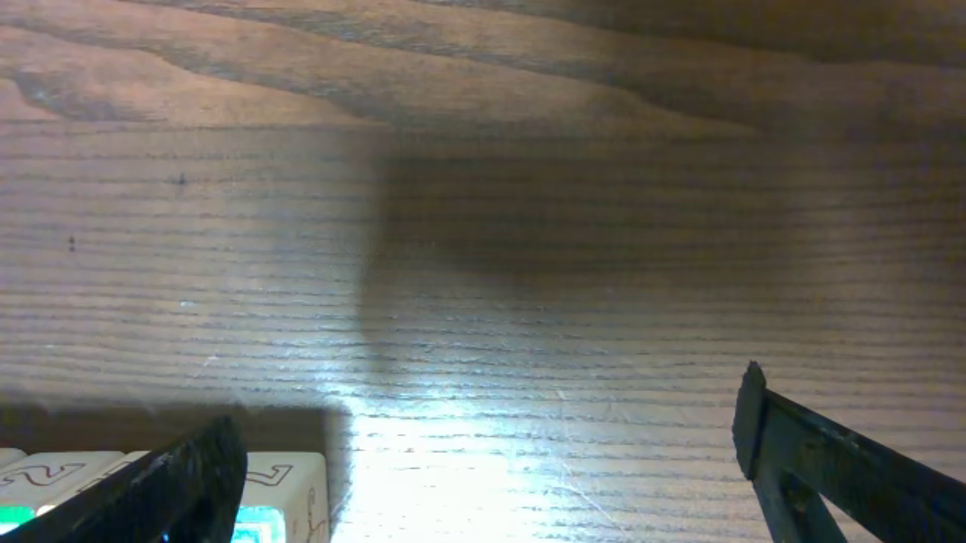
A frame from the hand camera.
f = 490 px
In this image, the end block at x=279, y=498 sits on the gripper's left.
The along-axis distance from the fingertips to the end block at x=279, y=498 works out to 1.5 centimeters.
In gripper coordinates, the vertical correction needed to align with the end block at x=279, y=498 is 3.2 centimeters down.
